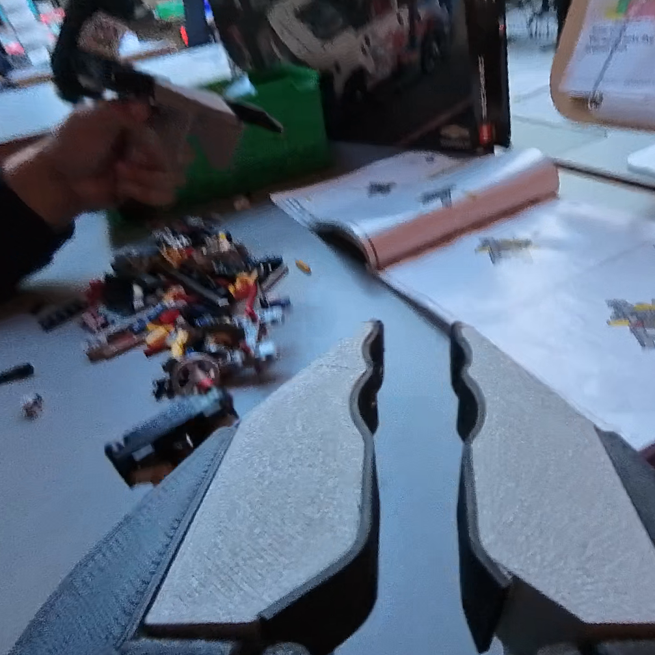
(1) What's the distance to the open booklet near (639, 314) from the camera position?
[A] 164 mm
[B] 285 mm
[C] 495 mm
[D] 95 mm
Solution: B
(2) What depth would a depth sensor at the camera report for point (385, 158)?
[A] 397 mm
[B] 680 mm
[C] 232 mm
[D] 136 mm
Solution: B
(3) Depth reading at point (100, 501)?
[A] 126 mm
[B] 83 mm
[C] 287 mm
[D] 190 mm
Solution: C
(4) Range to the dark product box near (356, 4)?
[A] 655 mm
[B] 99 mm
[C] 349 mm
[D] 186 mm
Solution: A
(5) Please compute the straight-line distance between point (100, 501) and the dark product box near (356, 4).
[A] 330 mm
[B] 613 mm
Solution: B
